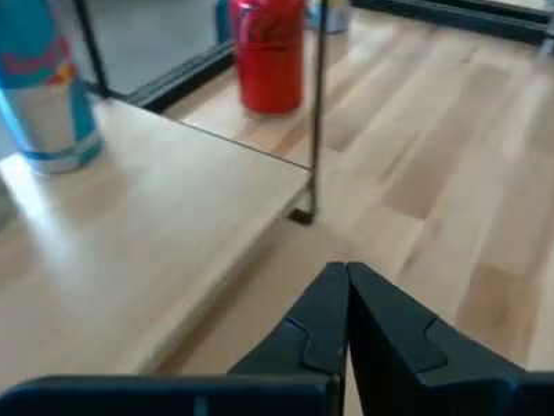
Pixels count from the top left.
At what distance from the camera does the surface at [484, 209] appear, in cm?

~33.7 cm.

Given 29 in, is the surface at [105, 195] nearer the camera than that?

Yes.

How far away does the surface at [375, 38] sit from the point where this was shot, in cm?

~57.5 cm.

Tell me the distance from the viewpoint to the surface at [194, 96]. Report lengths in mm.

~477 mm.

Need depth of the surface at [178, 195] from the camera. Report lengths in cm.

~29.4 cm.

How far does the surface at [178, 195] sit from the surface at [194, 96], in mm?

~215 mm.

